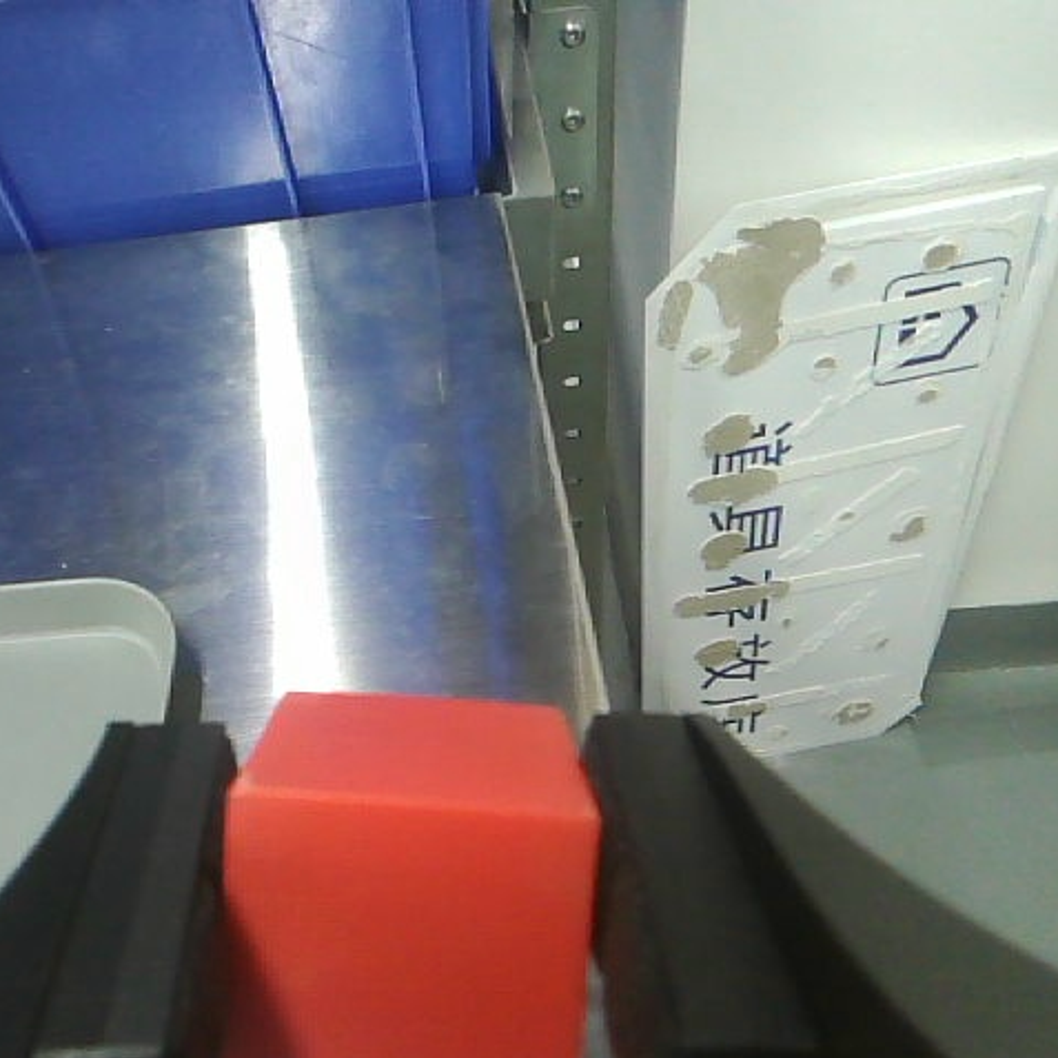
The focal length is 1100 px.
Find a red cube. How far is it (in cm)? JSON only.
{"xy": [411, 866], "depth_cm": 9.8}
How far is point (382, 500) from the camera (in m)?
0.392
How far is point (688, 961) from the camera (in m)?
0.083
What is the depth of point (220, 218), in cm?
55.0
